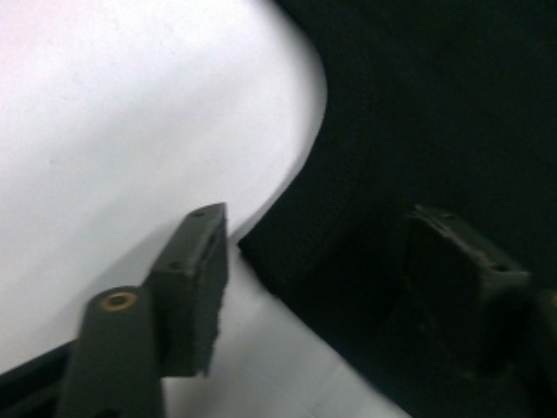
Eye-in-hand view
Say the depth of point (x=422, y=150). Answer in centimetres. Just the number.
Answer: 12.8
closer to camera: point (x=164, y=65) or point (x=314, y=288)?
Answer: point (x=314, y=288)
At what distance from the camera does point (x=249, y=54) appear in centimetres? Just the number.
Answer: 13.5
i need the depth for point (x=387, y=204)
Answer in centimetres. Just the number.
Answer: 12.0
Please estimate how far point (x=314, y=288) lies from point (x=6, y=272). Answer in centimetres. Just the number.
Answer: 8.5
